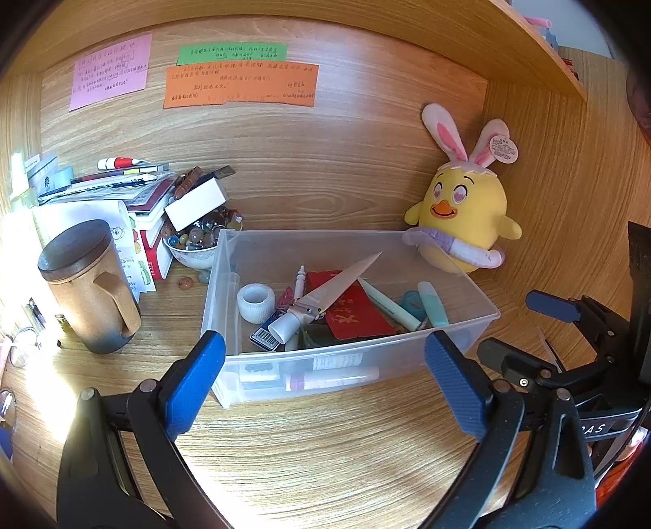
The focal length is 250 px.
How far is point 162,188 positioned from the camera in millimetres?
246

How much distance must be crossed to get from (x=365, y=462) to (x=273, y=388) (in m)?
0.10

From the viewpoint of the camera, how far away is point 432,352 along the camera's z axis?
10.0 centimetres

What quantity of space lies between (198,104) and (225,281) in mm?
237

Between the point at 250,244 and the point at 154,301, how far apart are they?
143 millimetres

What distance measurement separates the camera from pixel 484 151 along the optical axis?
315 mm

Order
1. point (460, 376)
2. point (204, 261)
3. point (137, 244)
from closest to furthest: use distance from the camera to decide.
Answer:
point (460, 376) → point (137, 244) → point (204, 261)

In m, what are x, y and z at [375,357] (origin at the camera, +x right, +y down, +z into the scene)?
(0.037, 0.069, 0.172)

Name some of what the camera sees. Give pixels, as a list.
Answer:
- clear bin (358, 356)

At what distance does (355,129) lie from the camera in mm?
331

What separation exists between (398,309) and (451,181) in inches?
8.16

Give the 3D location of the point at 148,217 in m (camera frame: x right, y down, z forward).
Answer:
(-0.193, -0.051, 0.220)

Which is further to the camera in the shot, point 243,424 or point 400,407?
point 400,407

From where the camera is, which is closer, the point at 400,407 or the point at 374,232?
the point at 400,407

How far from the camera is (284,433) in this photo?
16.2cm

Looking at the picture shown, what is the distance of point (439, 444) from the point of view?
15.7 centimetres

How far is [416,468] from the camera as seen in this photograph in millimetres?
140

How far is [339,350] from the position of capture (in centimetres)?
15.2
